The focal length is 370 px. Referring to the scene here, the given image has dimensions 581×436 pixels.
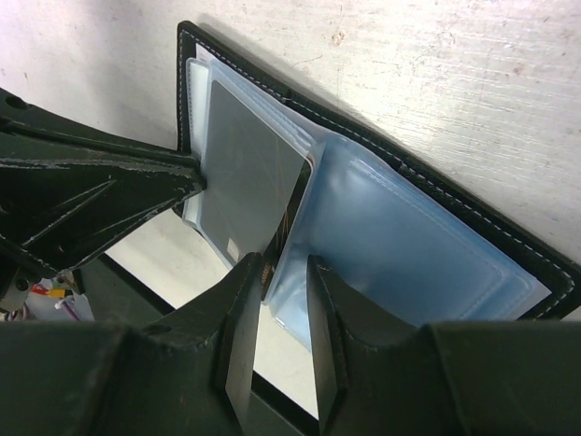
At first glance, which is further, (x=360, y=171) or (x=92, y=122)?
(x=92, y=122)

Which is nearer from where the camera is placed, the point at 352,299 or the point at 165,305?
the point at 352,299

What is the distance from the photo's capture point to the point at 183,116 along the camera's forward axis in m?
0.164

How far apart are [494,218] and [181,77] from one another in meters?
0.127

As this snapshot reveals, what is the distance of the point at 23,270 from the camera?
16.5 cm

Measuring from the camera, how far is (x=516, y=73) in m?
0.085

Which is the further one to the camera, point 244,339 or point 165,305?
point 165,305

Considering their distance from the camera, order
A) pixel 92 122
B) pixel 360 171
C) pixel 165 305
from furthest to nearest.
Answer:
pixel 165 305 > pixel 92 122 > pixel 360 171

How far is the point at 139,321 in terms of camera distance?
339mm

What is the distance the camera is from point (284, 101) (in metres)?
0.120

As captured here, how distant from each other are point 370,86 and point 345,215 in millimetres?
41

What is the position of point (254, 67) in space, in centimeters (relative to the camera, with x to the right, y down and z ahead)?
(-1.2, -5.2, 12.6)

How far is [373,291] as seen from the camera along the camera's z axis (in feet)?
0.415

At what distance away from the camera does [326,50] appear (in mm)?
114

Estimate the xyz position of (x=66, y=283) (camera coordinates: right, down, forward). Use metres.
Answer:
(-0.260, 0.076, 0.424)

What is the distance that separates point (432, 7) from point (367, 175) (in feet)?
0.152

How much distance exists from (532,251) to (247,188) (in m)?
0.097

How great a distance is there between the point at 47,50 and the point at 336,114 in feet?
0.756

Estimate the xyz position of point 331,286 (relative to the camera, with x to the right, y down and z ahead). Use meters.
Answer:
(0.012, 0.019, 0.105)

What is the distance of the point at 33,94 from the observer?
28.9 cm

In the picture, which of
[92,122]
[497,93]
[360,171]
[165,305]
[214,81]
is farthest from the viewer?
[165,305]

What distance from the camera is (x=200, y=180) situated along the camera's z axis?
16.7 centimetres
